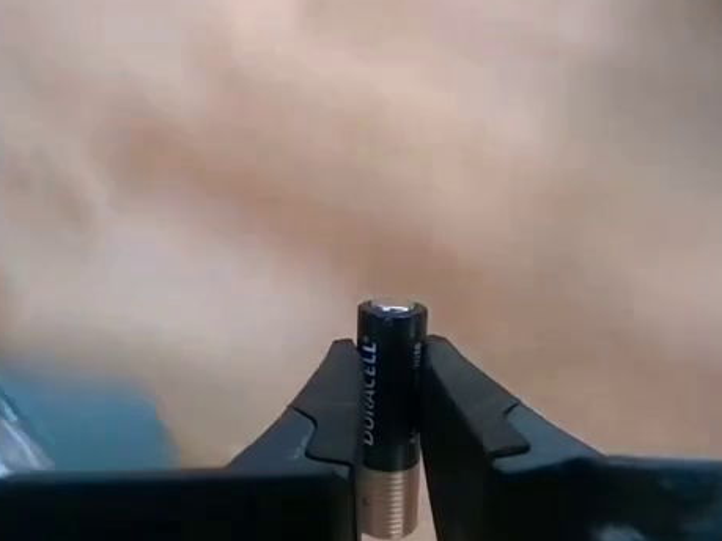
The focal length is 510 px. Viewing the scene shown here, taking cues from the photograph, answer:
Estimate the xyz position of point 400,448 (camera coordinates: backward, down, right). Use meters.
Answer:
(-0.094, 0.033, 0.007)

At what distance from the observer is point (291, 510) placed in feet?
0.113

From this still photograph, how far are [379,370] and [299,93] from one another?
0.122 meters

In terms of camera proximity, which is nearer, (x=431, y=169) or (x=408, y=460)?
(x=408, y=460)

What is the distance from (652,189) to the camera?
0.171m

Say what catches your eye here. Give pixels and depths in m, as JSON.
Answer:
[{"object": "black-and-copper cylindrical battery", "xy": [390, 415], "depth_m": 0.094}]

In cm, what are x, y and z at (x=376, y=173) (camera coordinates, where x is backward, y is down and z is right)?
(-17.8, -3.3, 0.5)

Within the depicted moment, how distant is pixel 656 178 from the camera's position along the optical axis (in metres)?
0.171

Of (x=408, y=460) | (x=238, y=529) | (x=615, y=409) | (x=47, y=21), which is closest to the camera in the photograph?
(x=238, y=529)

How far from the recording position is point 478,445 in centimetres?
6.4

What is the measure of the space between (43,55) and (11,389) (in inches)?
4.94

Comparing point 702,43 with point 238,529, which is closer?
point 238,529

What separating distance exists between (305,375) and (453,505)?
0.110 meters

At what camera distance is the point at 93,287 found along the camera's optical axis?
182mm

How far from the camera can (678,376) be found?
0.168m

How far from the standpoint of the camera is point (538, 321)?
0.172 m

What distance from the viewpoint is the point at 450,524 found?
72 millimetres

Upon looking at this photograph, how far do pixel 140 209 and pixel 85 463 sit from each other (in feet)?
0.309
